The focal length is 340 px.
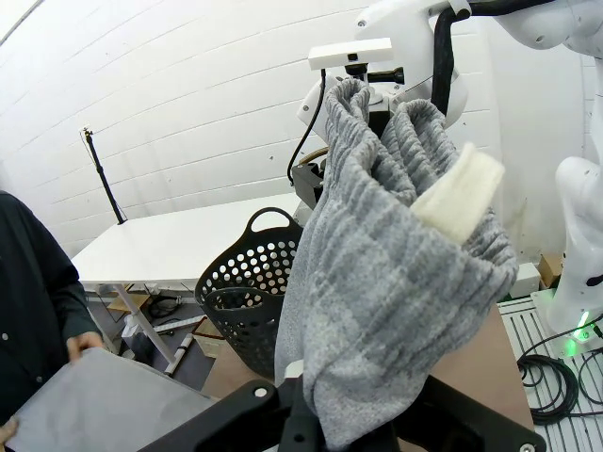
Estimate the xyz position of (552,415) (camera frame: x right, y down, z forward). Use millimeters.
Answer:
(480, 354, 447)

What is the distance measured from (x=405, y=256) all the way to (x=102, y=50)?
2.20m

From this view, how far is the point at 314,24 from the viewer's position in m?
1.45

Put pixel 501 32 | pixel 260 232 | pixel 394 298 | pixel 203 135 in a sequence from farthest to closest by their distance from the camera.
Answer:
pixel 203 135, pixel 501 32, pixel 260 232, pixel 394 298

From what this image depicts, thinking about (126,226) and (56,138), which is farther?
(56,138)

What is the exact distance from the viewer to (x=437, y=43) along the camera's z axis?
1.408ft

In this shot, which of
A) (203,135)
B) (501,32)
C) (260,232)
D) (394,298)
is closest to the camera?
(394,298)

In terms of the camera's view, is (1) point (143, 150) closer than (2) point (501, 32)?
No

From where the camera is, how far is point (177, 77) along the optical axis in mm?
1631

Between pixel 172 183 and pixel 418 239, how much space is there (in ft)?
6.63

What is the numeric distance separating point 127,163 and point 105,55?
2.278 ft

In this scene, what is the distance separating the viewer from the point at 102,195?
201.8 centimetres

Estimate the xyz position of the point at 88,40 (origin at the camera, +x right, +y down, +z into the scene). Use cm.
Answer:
(-128.8, -115.3, 154.1)

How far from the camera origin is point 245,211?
1346mm

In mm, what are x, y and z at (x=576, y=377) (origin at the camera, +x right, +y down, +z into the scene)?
(576, 308, 492)

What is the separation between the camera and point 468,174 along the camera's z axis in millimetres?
80

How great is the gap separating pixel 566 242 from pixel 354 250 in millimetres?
735

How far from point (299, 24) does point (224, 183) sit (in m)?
0.94

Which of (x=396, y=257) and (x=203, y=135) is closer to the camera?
(x=396, y=257)

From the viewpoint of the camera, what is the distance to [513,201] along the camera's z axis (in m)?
1.62

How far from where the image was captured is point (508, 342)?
513 millimetres

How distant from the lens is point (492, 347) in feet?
1.70

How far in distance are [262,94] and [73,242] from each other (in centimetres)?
192.3
